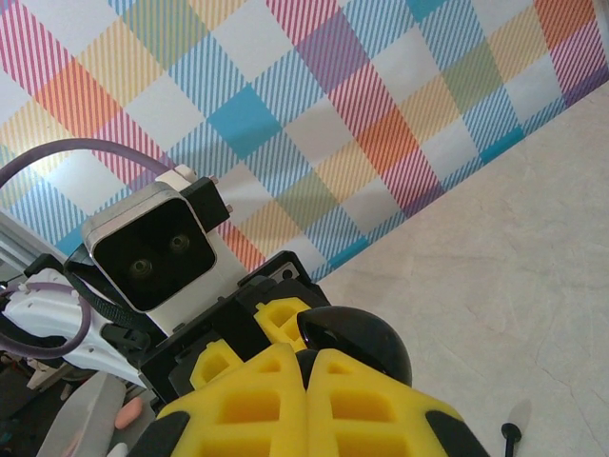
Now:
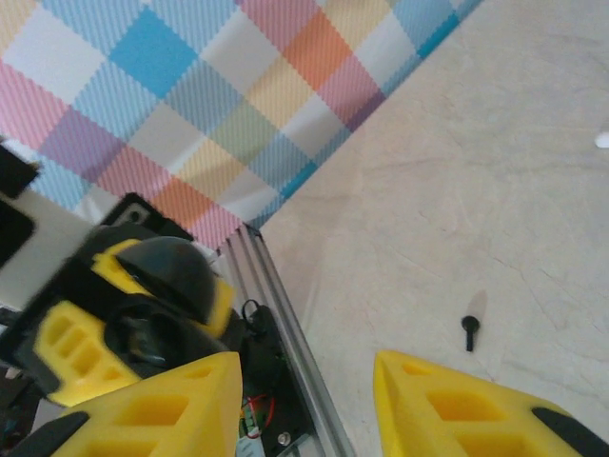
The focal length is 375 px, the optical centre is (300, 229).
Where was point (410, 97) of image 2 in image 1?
[469, 195]
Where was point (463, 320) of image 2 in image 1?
[504, 426]
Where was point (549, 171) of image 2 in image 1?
[607, 292]
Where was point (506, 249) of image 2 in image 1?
[556, 362]
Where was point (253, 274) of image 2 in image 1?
hidden
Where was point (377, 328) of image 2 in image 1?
hidden
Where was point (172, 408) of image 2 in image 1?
on the gripper
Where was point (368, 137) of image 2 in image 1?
[423, 225]
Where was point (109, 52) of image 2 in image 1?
[209, 115]
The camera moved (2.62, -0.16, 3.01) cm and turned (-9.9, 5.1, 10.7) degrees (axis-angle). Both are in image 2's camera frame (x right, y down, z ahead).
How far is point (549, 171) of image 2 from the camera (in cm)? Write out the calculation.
In image 1: (607, 292)
Lens distortion: small
With the camera's turn undone = (607, 292) rotated by (9.9, -5.1, -10.7) degrees = (555, 174)
Shift in x = 555 - 549 = 6 px, too small to triangulate
Depth ≈ 37.2 cm
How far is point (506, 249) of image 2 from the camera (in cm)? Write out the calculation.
In image 1: (556, 362)
Lens distortion: small
With the camera's turn undone = (556, 362) rotated by (9.9, -5.1, -10.7) degrees = (515, 246)
Shift in x = 515 - 506 = 9 px, too small to triangulate
Depth ≈ 36.3 cm
